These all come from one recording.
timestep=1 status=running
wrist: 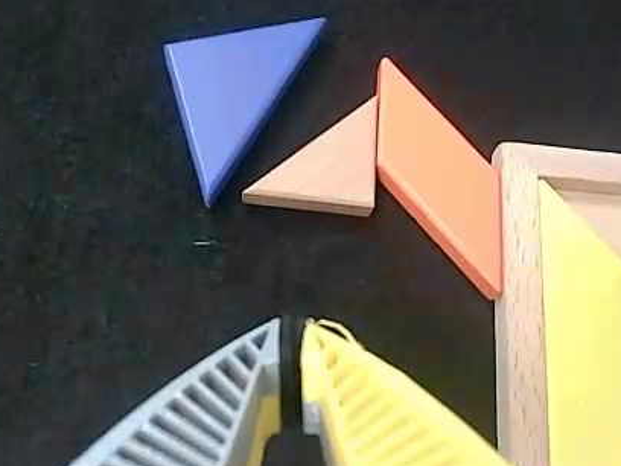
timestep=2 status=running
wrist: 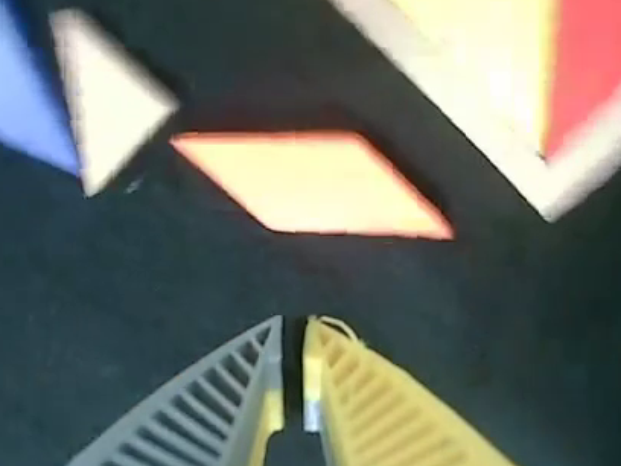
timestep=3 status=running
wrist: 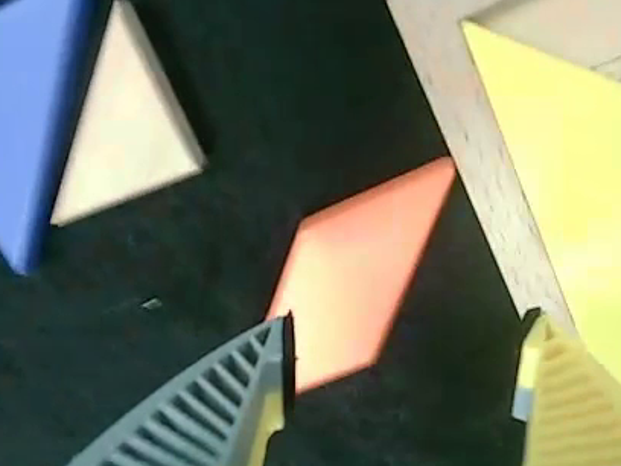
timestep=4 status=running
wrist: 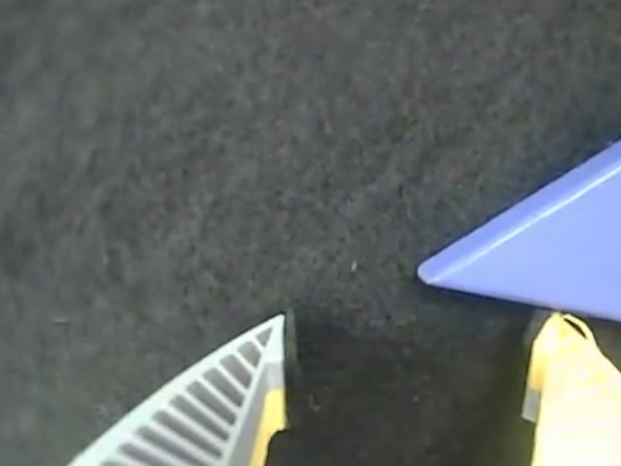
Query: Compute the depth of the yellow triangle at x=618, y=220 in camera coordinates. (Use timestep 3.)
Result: 141 mm
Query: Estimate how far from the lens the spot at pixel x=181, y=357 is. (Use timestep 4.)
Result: 122 mm
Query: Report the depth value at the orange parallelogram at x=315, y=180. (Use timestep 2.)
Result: 189 mm
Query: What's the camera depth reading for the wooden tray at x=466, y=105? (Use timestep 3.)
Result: 134 mm
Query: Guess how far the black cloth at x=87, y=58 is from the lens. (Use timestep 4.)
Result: 109 mm
